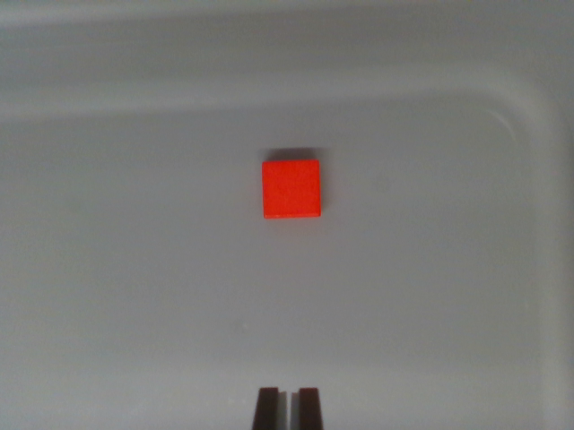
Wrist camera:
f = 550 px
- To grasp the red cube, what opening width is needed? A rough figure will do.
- Around 4 centimetres, I'd say.
